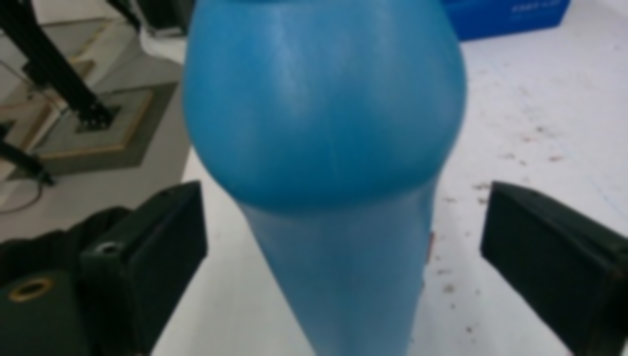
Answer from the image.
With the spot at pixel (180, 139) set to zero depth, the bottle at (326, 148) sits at -132 centimeters.
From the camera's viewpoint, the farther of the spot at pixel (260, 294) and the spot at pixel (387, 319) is the spot at pixel (260, 294).
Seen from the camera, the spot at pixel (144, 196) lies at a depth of 119 centimeters.
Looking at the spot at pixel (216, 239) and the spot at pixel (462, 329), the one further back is the spot at pixel (216, 239).
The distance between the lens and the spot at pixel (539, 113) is 26 centimeters.
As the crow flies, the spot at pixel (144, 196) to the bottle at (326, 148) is 131 centimeters.
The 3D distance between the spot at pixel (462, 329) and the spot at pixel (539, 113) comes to 20 centimeters.
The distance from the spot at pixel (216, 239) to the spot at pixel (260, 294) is 6 centimeters.
